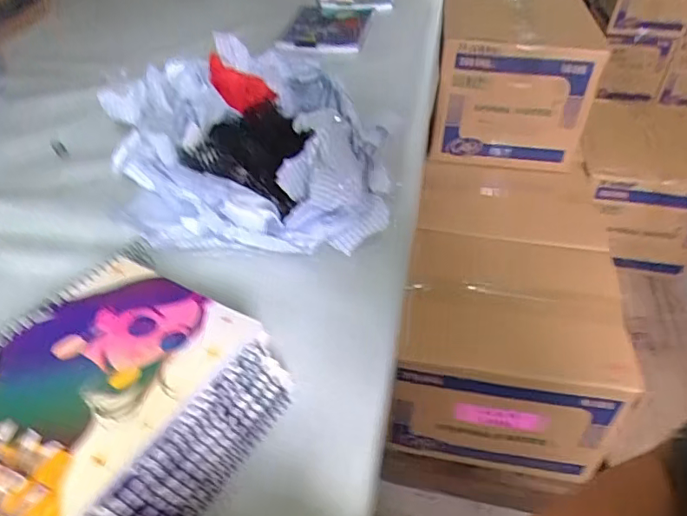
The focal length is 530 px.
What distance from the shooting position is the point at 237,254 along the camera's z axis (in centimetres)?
52.3

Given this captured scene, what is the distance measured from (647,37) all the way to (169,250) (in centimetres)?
205.5

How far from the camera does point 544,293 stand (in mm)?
953

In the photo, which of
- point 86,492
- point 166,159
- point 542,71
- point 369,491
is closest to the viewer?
point 86,492

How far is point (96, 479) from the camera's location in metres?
0.29

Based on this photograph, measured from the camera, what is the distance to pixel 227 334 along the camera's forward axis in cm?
36.0

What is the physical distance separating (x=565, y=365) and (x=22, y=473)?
0.76m

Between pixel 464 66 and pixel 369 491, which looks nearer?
pixel 369 491

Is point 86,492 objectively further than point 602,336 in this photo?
No

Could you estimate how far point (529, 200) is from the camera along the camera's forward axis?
47.31 inches

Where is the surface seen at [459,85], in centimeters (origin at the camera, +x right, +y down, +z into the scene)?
(24.5, -36.4, 111.7)

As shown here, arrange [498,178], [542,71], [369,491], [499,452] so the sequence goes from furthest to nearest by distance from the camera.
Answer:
[498,178]
[542,71]
[499,452]
[369,491]

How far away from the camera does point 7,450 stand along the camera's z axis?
11.74 inches

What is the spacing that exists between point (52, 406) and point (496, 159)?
3.612ft

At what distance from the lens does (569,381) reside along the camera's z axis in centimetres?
82.9

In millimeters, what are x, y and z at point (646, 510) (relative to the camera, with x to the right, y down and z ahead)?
(162, 135, 282)

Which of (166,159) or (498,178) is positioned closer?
(166,159)

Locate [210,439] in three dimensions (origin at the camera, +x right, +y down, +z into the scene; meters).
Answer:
(-0.085, 0.115, 0.336)

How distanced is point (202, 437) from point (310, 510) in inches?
3.33

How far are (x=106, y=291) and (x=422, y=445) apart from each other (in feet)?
2.55

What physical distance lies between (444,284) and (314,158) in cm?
45.3

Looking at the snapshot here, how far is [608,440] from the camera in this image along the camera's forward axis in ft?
2.98

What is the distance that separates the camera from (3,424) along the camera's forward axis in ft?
1.02
